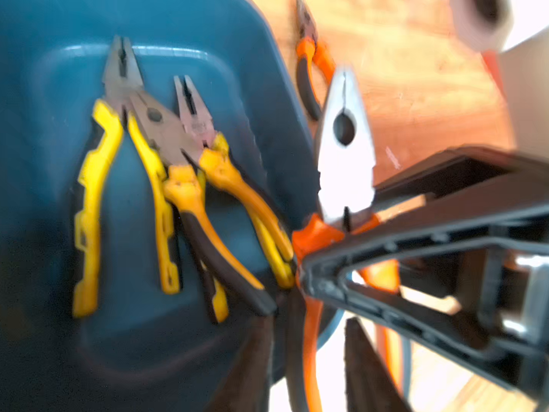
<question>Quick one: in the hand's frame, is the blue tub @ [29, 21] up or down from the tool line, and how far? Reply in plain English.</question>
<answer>The up/down offset of the blue tub @ [29, 21] from the tool axis, in gripper coordinates, is 100 mm up.</answer>
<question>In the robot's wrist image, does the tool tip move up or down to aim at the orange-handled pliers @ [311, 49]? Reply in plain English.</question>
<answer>For pointing at the orange-handled pliers @ [311, 49], the required shift in the wrist image is up.</answer>
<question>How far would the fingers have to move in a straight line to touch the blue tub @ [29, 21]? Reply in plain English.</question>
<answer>Measured at the fingertips, my distance to the blue tub @ [29, 21] is 223 mm.</answer>
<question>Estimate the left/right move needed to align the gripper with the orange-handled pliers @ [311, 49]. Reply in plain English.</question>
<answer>The lateral move that lines the hand up with the orange-handled pliers @ [311, 49] is 9 mm right.</answer>
